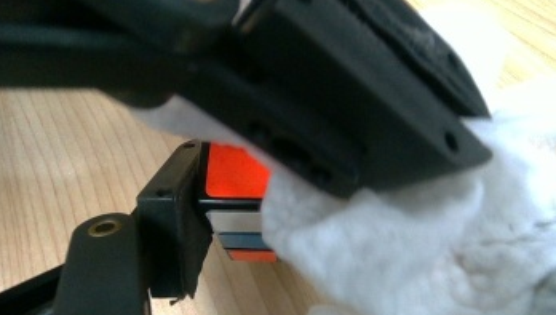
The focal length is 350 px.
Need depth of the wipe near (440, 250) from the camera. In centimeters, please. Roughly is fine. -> roughly 5 centimeters
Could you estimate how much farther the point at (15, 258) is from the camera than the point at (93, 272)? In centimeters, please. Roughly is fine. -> roughly 8 centimeters
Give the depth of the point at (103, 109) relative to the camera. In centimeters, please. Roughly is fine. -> roughly 17 centimeters
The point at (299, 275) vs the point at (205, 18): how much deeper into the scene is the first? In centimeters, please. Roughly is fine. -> roughly 11 centimeters
